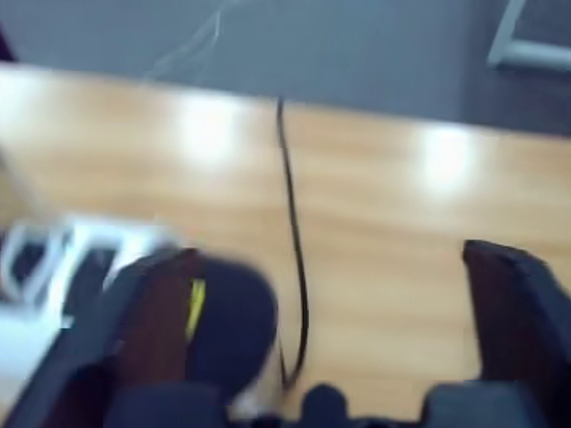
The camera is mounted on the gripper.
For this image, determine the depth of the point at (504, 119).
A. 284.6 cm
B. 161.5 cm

B

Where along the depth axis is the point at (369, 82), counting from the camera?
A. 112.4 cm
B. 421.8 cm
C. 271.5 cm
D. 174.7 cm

D

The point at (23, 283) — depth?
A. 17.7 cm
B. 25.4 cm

B

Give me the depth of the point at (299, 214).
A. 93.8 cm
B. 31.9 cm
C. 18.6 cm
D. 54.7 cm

D

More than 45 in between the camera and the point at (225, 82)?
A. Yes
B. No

A

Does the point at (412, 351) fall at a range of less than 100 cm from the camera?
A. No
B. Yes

B

